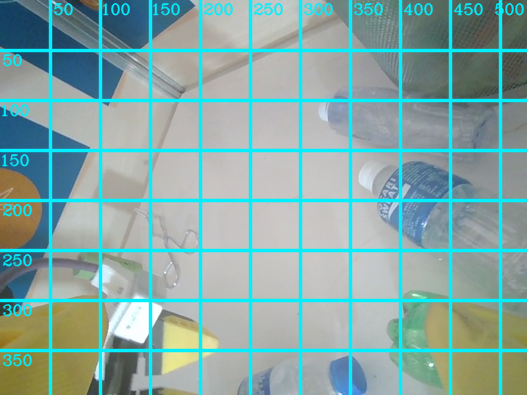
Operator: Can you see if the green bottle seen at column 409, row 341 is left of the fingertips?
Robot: nope
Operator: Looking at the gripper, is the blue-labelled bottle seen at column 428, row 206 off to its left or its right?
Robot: right
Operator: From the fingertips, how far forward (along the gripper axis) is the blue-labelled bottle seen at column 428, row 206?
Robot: around 6 inches
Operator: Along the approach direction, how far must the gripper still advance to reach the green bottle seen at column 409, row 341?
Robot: around 3 inches
